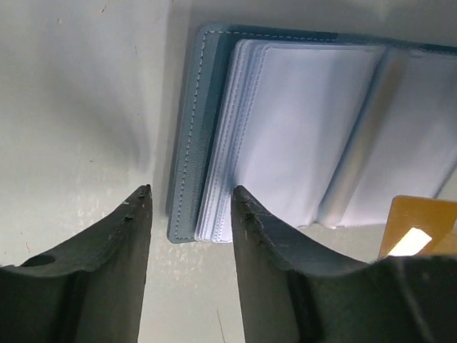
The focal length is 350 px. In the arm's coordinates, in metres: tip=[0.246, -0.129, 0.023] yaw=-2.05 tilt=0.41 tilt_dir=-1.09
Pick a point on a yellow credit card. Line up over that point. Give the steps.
Yellow credit card: pixel (433, 227)
Spot straight below the gripper: (184, 178)
Offset right in the image: about 0.088 m
Offset up in the image: about -0.003 m
Image right, in the arm's axes = (cos(yaw), sin(yaw)) = (cos(-2.05), sin(-2.05)) = (-0.461, -0.887)
Image up, in the arm's axes = (-sin(yaw), cos(yaw)) = (0.887, -0.461)
Move = offset right * image right + offset up * image up = 0.088 * (-0.461, -0.887) + (-0.003) * (0.887, -0.461) = (-0.043, -0.077) m
Target = tip + move = (0.246, -0.129) + (-0.043, -0.077) = (0.203, -0.206) m
Distance to move = sqrt((-0.043)^2 + (-0.077)^2) = 0.088 m
Lined up before moving (within 0.02 m)? 0.088 >= 0.02, so no
